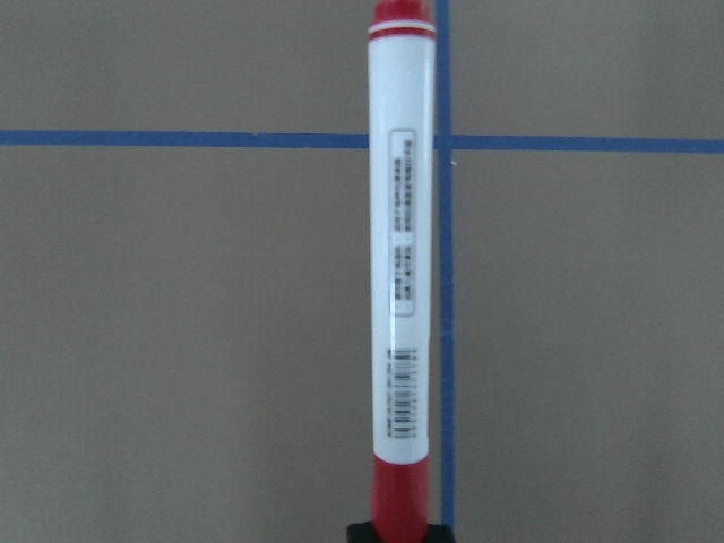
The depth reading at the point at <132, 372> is 36.6cm.
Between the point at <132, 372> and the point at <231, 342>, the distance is 7.1cm.
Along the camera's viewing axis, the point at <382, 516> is 13.7cm out.
